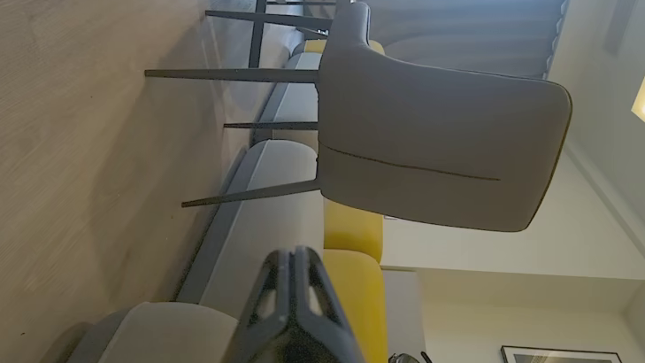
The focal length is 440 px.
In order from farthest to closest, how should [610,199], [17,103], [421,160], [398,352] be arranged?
1. [610,199]
2. [398,352]
3. [421,160]
4. [17,103]

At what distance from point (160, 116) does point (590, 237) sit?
2862mm

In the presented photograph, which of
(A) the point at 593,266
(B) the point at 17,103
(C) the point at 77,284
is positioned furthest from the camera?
(A) the point at 593,266

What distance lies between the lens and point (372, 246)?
90.10 inches

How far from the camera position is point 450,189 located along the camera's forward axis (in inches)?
40.96

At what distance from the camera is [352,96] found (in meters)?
1.020

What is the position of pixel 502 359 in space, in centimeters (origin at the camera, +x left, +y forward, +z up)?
(-106.9, 255.1, -105.8)

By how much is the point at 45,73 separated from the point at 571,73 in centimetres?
384.8

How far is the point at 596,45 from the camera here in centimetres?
344.2

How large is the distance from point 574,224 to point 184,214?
2.740 meters

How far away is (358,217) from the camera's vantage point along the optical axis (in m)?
2.321

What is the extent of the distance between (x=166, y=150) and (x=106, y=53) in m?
0.318

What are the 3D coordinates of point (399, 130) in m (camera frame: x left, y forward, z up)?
(-0.175, 1.007, 0.117)

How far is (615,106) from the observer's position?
319.7cm

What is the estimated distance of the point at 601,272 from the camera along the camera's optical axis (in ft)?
8.619

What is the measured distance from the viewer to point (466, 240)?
278.4cm

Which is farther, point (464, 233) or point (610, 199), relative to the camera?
point (610, 199)

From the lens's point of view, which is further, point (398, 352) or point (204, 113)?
point (398, 352)

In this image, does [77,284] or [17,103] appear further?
[77,284]

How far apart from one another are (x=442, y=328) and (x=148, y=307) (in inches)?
92.00

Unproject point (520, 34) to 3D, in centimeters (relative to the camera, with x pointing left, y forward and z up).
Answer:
(-153.4, 345.8, 114.4)

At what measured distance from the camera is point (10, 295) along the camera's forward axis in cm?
59.9

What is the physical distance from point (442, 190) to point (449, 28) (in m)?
2.761
